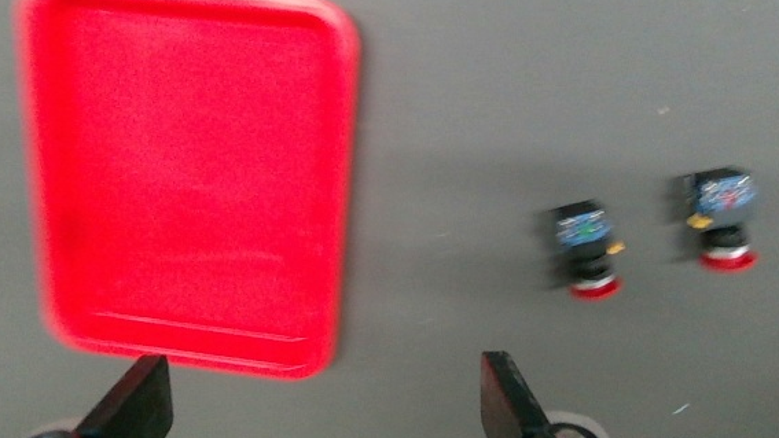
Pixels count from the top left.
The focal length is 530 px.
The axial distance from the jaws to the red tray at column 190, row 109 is 11 inches.
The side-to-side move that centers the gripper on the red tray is 5 inches to the left.
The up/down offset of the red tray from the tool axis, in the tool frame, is 4 inches up.
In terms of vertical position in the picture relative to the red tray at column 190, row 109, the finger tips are further down.
